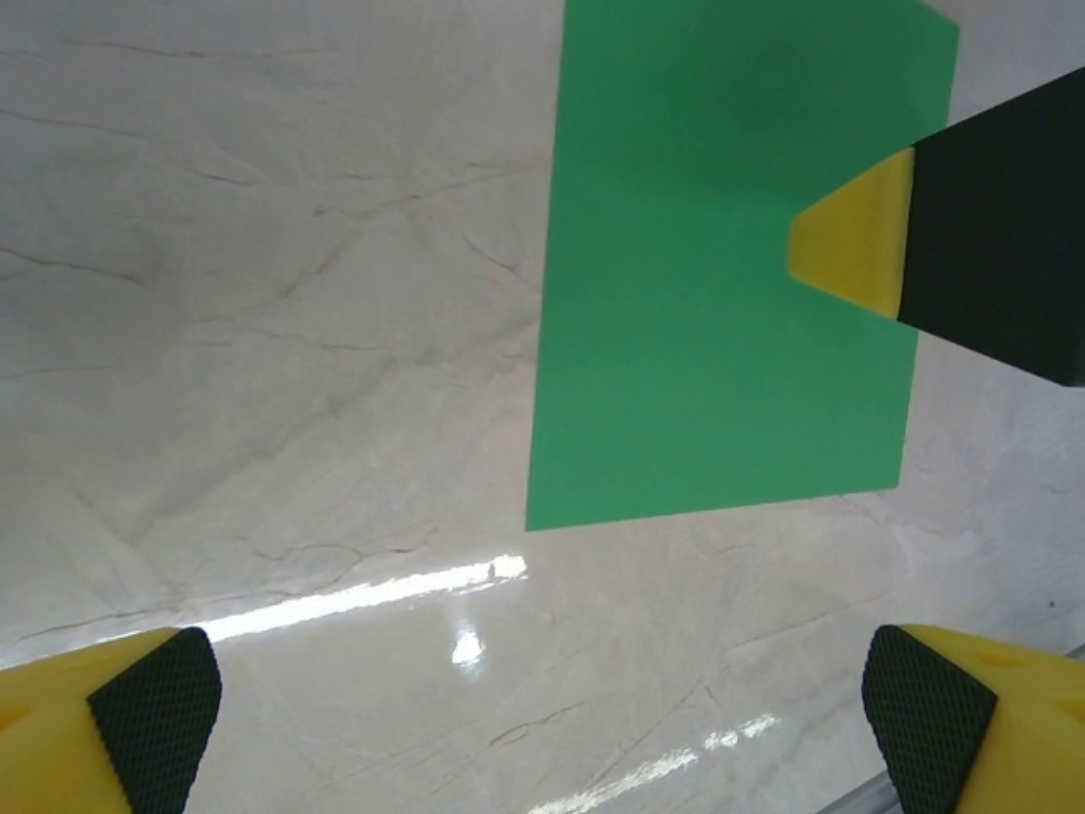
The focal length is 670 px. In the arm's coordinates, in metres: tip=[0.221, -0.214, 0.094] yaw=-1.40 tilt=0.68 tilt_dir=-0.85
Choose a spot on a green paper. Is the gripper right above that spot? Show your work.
Green paper: pixel (706, 382)
Where the gripper would land: (348, 528)
Error right in the picture ≈ 0.117 m
Error up in the picture ≈ 0.029 m
Picture right, in the arm's axes = (cos(yaw), sin(yaw)) = (cos(-1.40), sin(-1.40)) = (0.170, -0.985)
Picture up, in the arm's axes = (-sin(yaw), cos(yaw)) = (0.985, 0.170)
Move = error right · picture right + error up · picture up = 0.117 · (0.170, -0.985) + 0.029 · (0.985, 0.170) = (0.048, -0.110) m
Target = tip + move = (0.221, -0.214) + (0.048, -0.110) = (0.269, -0.324) m
Distance to move = √(0.048² + (-0.110)²) = 0.120 m
Lined up (within 0.02 m)? 0.120 ≥ 0.02, so no
